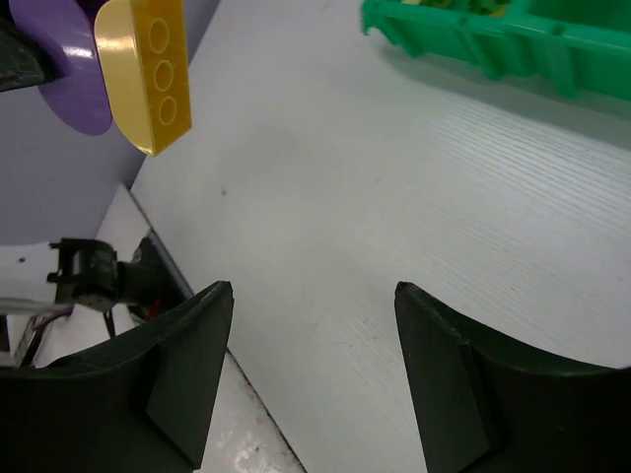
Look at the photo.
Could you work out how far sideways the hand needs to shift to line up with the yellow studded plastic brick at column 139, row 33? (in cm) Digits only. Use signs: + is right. -6.3
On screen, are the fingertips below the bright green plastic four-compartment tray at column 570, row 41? yes
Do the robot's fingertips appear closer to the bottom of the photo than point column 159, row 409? no
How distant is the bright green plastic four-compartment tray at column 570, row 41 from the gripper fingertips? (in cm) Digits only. 20.1
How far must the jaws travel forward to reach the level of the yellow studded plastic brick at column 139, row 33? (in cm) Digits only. 6.3
